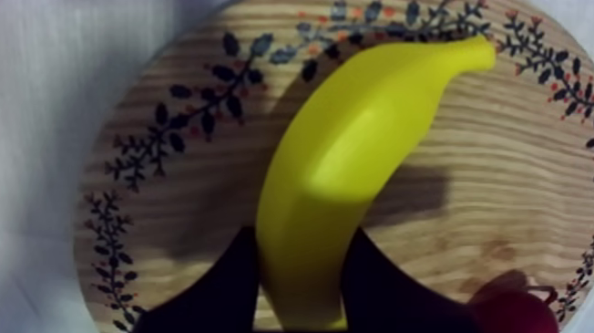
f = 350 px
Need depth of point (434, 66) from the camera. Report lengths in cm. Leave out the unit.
9.3
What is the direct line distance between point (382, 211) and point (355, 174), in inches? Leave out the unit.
2.5
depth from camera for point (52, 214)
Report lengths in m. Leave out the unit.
0.146
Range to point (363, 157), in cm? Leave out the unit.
9.1
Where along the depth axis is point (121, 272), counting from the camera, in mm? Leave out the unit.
148
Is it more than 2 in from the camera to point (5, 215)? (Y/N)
Y.
